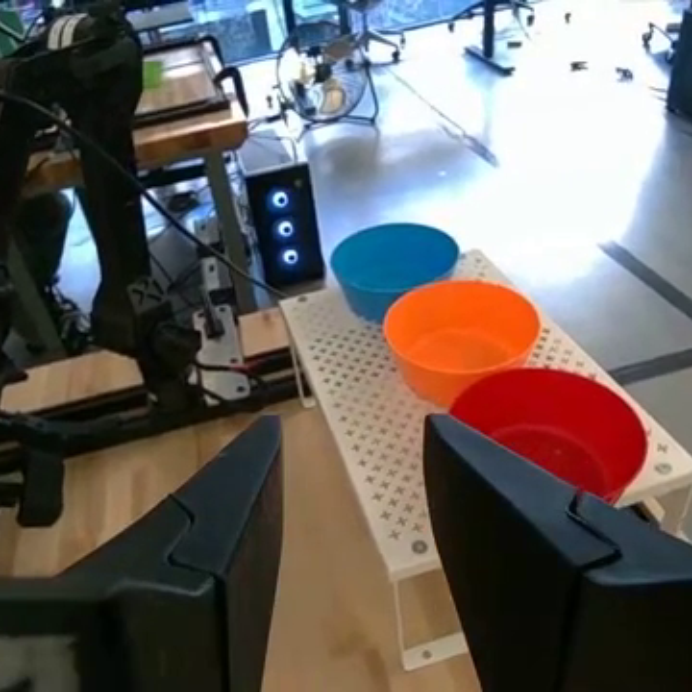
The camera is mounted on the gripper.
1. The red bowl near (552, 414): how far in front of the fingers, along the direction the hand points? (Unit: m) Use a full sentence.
The approach depth from the fingertips to the red bowl near (552, 414) is about 0.292 m.
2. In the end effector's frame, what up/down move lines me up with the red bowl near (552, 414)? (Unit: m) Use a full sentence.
The gripper's vertical error to the red bowl near (552, 414), expressed in its own frame, is 0.144 m down.
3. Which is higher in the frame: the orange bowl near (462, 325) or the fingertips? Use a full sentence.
In the frame, the orange bowl near (462, 325) appears higher than the fingertips.
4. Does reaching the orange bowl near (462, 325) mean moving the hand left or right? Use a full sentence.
To reach the orange bowl near (462, 325), the hand has to go right.
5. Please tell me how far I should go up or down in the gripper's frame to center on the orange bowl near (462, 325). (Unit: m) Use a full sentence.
The up/down move of the end effector in its own frame that lines it up with the orange bowl near (462, 325) is 0.116 m down.
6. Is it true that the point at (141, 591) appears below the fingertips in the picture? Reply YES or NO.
YES.
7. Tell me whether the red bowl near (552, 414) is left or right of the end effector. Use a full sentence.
With respect to the fingers, the red bowl near (552, 414) is located on the right.
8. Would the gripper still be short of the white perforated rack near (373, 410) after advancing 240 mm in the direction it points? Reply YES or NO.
YES
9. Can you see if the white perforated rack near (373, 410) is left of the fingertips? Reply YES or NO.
NO
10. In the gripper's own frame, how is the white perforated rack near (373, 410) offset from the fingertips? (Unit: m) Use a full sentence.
Measured from the fingertips in the tool frame, the white perforated rack near (373, 410) lies 0.040 m to the right, 0.167 m down and 0.343 m forward.
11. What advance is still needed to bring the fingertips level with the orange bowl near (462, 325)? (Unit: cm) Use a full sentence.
For the fingertips to be even with the orange bowl near (462, 325), the arm must advance 39.8 cm.
